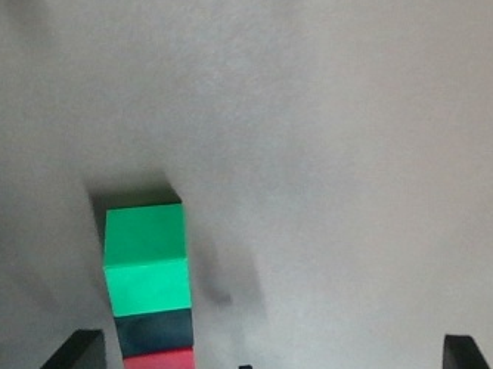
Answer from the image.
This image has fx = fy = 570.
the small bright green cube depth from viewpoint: 23.8 cm
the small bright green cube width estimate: 3.2 cm
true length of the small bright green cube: 4.5 cm
